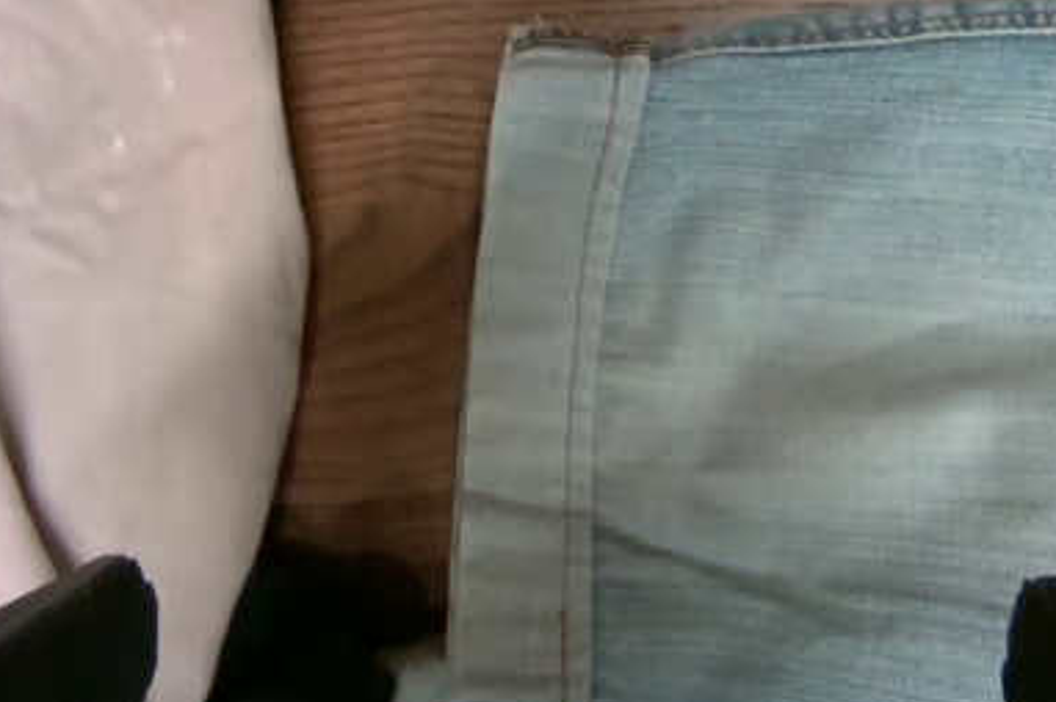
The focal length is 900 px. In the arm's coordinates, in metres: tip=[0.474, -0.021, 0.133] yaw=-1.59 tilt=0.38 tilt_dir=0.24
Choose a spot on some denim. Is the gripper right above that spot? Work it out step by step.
Denim: at (966, 299)
Going straight down, the gripper lands at: (635, 378)
Error right in the picture ≈ 0.082 m
Error up in the picture ≈ 0.023 m
Picture right, in the arm's axes = (cos(yaw), sin(yaw)) = (cos(-1.59), sin(-1.59)) = (-0.019, -1.000)
Picture up, in the arm's axes = (-sin(yaw), cos(yaw)) = (1.000, -0.019)
Move = error right × picture right + error up × picture up = 0.082 × (-0.019, -1.000) + 0.023 × (1.000, -0.019) = (0.021, -0.082) m
Goal = tip + move = (0.474, -0.021) + (0.021, -0.082) = (0.495, -0.103) m
Distance to move = √(0.021² + (-0.082)²) = 0.085 m
Lined up (within 0.02 m)? 0.085 ≥ 0.02, so no
